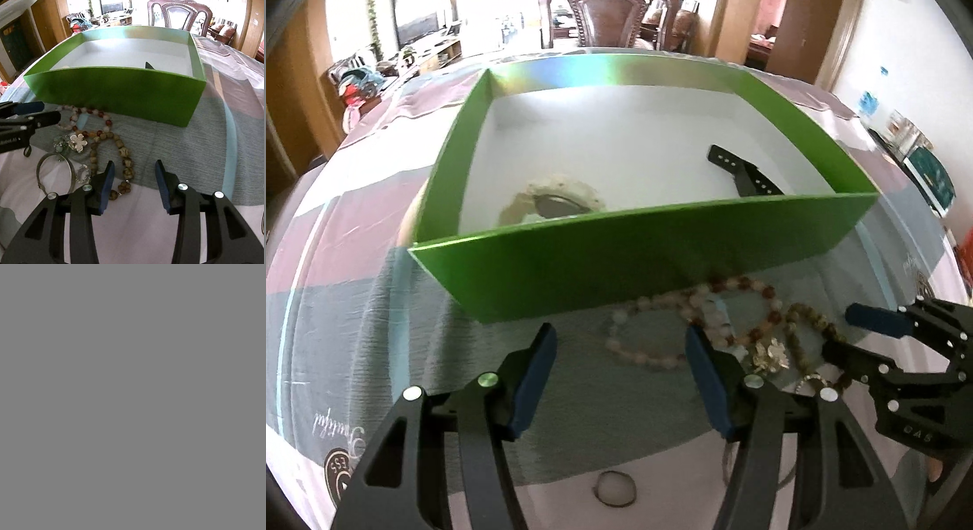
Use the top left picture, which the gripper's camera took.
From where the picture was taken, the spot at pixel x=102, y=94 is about 139 mm away.
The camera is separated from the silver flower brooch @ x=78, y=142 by 137 mm.
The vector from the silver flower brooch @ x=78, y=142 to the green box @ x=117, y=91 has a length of 73 mm.
